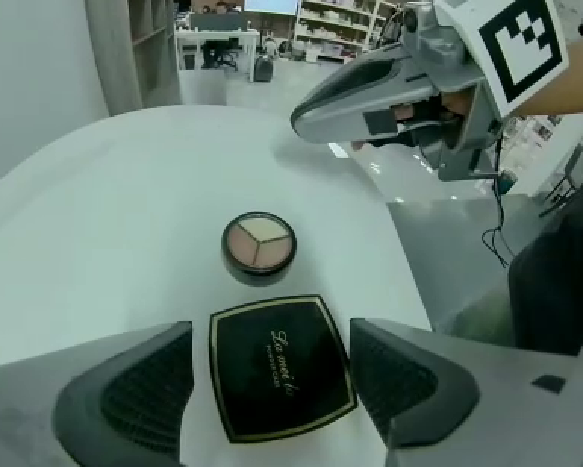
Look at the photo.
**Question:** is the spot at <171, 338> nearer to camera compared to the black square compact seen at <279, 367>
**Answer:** Yes.

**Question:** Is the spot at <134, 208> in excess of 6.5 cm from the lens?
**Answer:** Yes.

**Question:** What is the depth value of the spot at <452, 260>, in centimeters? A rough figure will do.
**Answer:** 125 cm.

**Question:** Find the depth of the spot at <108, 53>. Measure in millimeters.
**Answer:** 451 mm.

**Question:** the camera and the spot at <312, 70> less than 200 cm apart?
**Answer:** No.

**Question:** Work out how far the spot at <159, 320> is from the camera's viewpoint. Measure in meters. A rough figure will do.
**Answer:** 0.12 m.

